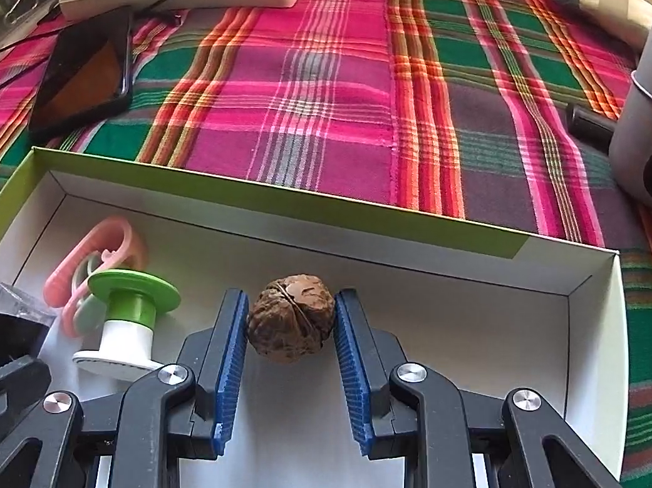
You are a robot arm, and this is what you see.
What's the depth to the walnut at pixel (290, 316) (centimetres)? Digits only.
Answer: 10.5
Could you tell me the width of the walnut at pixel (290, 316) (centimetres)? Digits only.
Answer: 2.5
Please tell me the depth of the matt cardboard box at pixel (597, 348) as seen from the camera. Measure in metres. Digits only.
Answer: 0.090
